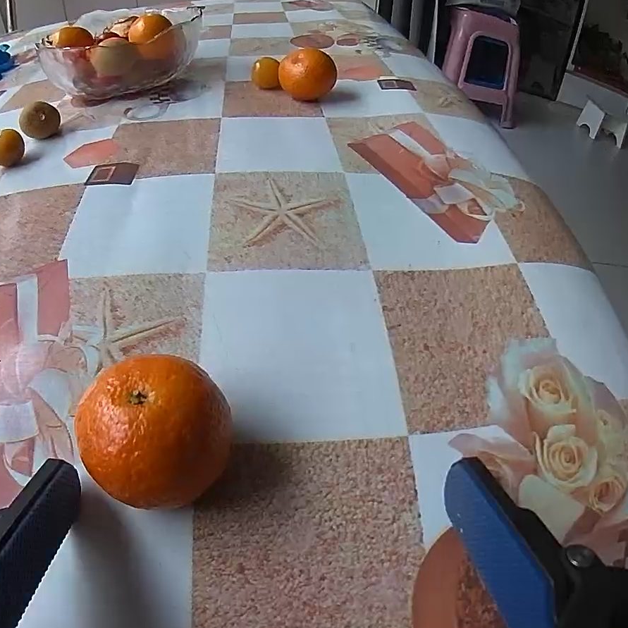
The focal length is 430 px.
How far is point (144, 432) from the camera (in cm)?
8.9
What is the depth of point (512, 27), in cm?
108.3
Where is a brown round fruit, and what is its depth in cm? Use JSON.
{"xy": [38, 119], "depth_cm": 21.7}
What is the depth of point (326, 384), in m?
0.131
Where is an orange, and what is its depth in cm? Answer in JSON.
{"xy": [151, 419], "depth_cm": 9.0}
